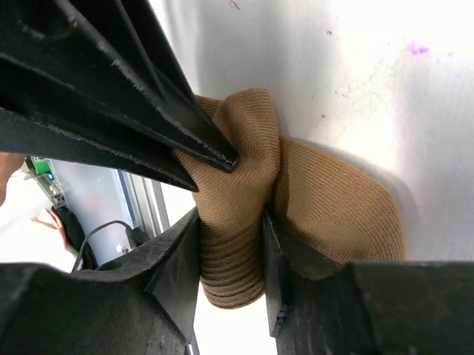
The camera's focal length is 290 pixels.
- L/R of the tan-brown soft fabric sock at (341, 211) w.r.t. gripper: right
